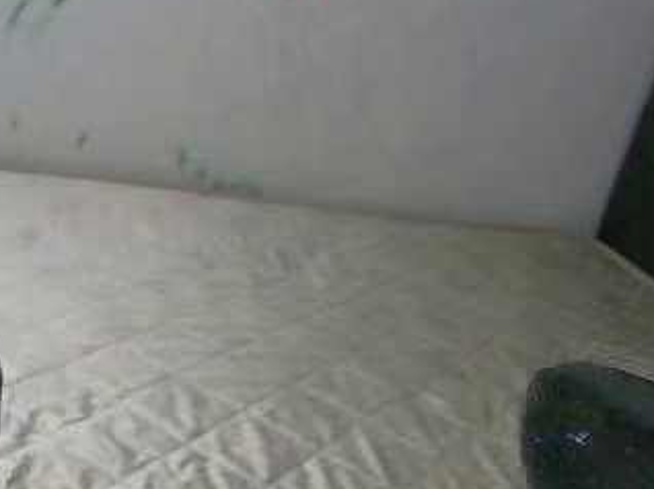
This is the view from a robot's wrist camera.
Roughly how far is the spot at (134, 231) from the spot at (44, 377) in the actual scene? Roughly 45 centimetres
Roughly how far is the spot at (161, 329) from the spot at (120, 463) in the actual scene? Roughly 27 centimetres
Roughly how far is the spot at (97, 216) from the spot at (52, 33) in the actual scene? Roughly 33 centimetres
